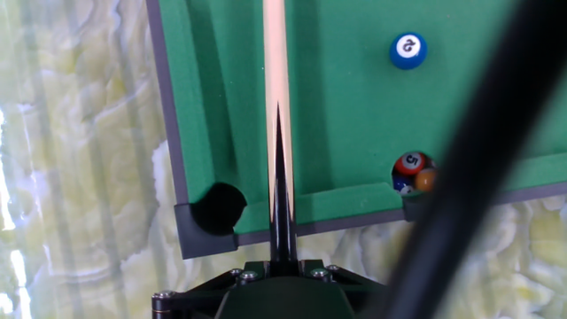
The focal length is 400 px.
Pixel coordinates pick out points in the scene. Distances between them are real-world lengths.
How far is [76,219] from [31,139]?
8.1 cm

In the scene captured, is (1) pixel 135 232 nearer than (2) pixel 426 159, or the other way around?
(2) pixel 426 159

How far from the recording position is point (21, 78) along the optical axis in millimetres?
352

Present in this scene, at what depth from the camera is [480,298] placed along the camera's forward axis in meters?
0.35

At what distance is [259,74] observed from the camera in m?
0.29

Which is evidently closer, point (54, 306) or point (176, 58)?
point (176, 58)

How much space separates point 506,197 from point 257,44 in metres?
0.20

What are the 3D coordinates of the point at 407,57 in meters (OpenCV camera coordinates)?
(0.081, -0.072, 0.269)

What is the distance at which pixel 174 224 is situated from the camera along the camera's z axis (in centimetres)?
35.3

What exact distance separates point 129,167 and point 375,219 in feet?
0.71

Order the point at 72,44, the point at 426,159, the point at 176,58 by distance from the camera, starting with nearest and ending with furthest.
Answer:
1. the point at 176,58
2. the point at 426,159
3. the point at 72,44

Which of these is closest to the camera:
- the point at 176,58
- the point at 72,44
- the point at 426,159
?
the point at 176,58

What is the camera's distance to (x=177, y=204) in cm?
27.8

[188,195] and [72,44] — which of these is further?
[72,44]

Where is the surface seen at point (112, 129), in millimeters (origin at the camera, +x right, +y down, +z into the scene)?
(-152, -31, 352)

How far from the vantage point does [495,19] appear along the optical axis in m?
0.29

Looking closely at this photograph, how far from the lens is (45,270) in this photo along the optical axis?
0.35 m

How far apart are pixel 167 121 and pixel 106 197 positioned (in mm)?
122

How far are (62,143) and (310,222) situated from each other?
0.767ft

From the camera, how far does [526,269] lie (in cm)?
34.8

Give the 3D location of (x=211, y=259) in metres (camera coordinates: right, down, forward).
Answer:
(-0.067, 0.083, 0.353)

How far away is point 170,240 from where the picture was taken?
1.158 feet

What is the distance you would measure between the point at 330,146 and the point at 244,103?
2.77 inches
